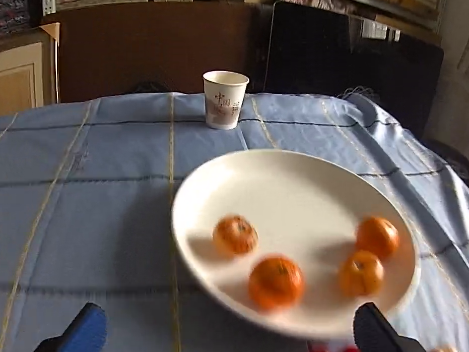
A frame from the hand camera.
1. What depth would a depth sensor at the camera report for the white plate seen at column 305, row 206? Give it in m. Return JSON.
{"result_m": 0.361}
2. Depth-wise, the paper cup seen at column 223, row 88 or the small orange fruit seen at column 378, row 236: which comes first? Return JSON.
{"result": "small orange fruit"}
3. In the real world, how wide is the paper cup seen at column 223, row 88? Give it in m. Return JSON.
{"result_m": 0.059}
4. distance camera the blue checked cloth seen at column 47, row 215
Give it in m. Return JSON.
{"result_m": 0.309}
